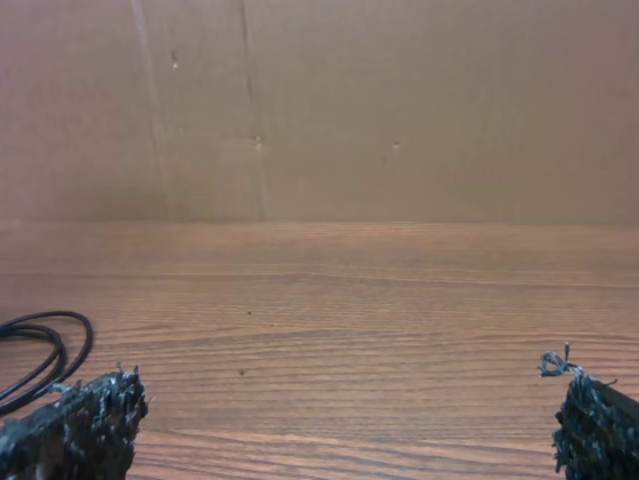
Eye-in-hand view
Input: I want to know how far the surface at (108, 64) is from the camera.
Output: 0.592 meters.
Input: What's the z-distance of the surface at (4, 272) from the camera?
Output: 0.555 meters.
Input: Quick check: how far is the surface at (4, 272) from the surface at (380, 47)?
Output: 0.537 meters.
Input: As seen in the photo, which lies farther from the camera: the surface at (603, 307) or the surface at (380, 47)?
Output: The surface at (380, 47).
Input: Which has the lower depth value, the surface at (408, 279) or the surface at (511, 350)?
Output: The surface at (511, 350).
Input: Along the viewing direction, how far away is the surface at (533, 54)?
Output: 0.508 meters.
